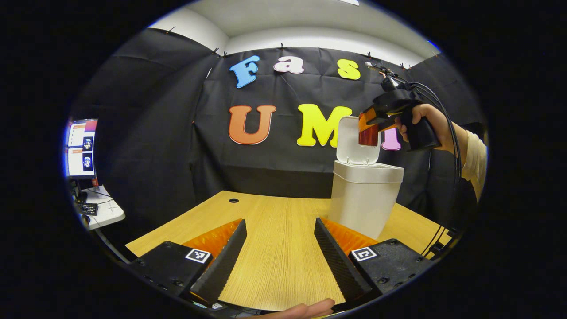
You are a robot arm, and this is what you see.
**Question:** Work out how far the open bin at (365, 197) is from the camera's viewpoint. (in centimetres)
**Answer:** Roughly 29.7 centimetres.

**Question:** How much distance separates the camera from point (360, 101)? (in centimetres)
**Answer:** Point (360, 101) sits about 79.4 centimetres away.

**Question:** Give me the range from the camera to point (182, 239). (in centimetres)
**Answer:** Looks like 26.5 centimetres.

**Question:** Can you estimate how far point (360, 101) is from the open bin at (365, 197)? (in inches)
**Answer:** Around 33.1 inches, point to point.

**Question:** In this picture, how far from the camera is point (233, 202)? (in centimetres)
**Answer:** Around 60.9 centimetres.

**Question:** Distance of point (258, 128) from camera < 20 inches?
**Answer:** no

